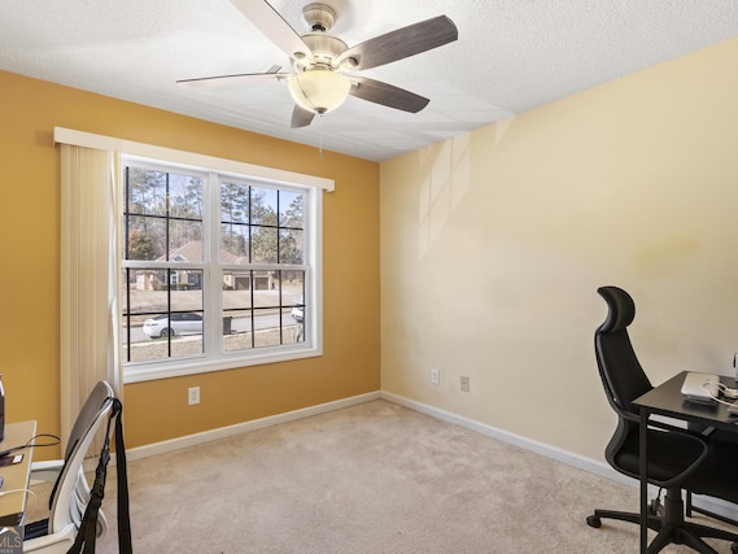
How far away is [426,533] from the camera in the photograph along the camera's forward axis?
2.06m

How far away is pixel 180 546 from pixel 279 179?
2.66 metres

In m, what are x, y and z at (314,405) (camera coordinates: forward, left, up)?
(3.80, 0.51, -1.20)

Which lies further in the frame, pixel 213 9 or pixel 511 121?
pixel 511 121

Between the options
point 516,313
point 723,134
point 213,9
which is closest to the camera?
point 213,9

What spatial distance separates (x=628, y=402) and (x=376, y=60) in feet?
6.27

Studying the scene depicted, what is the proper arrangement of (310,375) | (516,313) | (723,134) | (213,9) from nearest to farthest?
(213,9) < (723,134) < (516,313) < (310,375)

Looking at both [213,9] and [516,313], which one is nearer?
[213,9]

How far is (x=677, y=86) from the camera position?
237 cm

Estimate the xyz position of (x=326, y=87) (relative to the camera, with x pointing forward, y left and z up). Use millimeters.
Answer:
(1781, 189, 827)

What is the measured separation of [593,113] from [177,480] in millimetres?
3569

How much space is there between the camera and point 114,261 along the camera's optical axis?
270 centimetres

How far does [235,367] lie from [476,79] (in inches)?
108

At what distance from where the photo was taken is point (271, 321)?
12.1 feet

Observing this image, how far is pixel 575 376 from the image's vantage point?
2828 mm

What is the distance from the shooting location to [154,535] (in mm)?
2007

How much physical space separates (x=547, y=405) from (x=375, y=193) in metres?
2.54

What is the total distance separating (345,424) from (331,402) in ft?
1.37

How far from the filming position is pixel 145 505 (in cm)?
226

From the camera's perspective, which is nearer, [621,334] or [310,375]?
[621,334]

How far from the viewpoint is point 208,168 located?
3.11 m

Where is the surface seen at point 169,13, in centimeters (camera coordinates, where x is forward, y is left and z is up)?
(188, 94, 123)

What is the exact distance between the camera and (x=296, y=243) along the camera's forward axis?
12.7 feet
